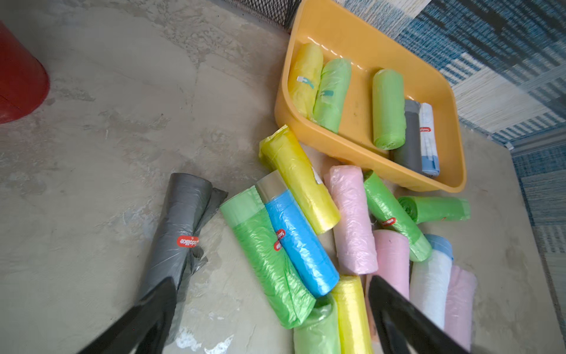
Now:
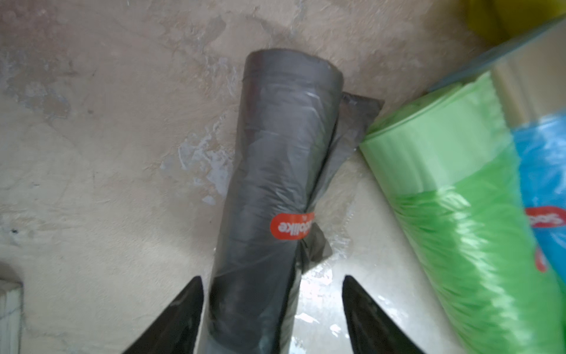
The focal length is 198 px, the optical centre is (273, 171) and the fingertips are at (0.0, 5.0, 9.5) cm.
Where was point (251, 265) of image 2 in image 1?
[165, 261]
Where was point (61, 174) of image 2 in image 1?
[21, 232]
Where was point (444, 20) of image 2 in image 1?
[255, 163]
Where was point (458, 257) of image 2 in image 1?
[251, 249]
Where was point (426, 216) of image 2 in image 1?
[240, 234]
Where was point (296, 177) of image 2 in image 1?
[189, 221]
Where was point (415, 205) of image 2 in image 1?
[236, 231]
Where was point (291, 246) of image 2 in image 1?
[185, 250]
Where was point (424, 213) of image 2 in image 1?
[239, 233]
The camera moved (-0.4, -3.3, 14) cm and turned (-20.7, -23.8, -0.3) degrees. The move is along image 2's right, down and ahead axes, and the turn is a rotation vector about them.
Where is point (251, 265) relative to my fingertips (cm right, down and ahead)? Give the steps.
Same point in image 1: (165, 261)
Lens distortion: small
Without the rotation = (165, 261) rotated by (20.7, 23.8, 0.3) degrees = (261, 178)
Disparity in y = 178 - 265 = -87 px
Pixels from centre = 178 - 171 = 7 px
Depth = (focal length * move down - pixels from centre * move ahead) / disparity = (198 * (-3.3) - 7 * 14) / (-87) = (-653.4 - 98) / (-87) = -751.4 / (-87) = 8.6 cm
Right of the camera ~ -1.0 cm
Down from the camera ~ 3.8 cm
Offset = (right, down, depth) - fingertips = (-1.0, 3.8, 8.6) - (0.0, 5.0, 9.5) = (-1.0, -1.2, -0.9) cm
Between the fingers? maybe
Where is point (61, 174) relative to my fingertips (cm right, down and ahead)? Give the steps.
Same point in image 1: (21, 232)
Lens distortion: small
Without the rotation = (21, 232) rotated by (20.7, 23.8, 0.3) degrees = (171, 150)
Disparity in x = 171 - 61 = 110 px
Pixels from centre = 171 - 273 = -102 px
Depth = (focal length * move right - pixels from centre * move ahead) / disparity = (198 * (-0.4) - (-102) * 14) / 110 = (-79.2 - (-1428)) / 110 = 1348.8 / 110 = 12.3 cm
Right of the camera = (x - centre x) * depth / focal length = (61 - 273) * 12.3 / 198 = -13.2 cm
Down from the camera = (y - centre y) * depth / focal length = (174 - 171) * 12.3 / 198 = 0.2 cm
Offset = (right, down, depth) - fingertips = (-13.2, 0.2, 12.3) - (0.0, 5.0, 9.5) = (-13.2, -4.8, 2.8) cm
Between the fingers? no
